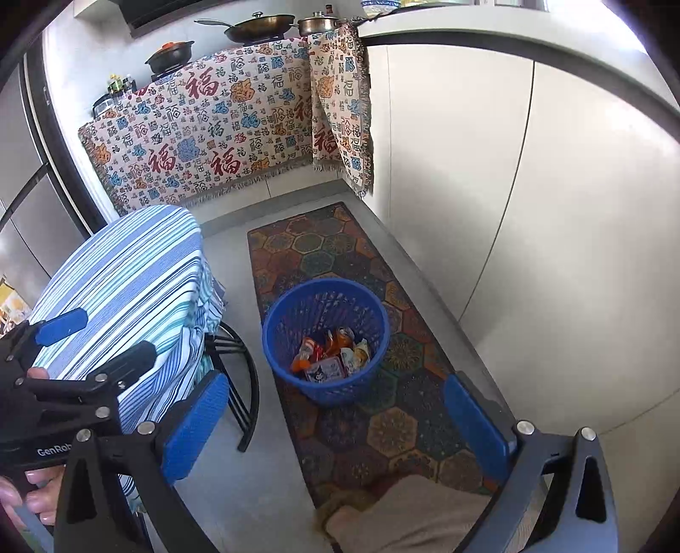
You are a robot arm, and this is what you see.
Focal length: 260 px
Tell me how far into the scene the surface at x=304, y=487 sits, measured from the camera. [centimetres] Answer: 51.3
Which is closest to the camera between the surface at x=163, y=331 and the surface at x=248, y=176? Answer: surface at x=163, y=331
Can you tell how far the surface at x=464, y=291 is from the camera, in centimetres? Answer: 60.4
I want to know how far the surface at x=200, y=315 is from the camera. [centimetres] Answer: 33.1
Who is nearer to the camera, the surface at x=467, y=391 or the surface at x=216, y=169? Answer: surface at x=467, y=391
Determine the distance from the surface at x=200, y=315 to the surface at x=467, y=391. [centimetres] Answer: 34.3
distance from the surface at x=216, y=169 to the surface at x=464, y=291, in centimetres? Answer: 100.3
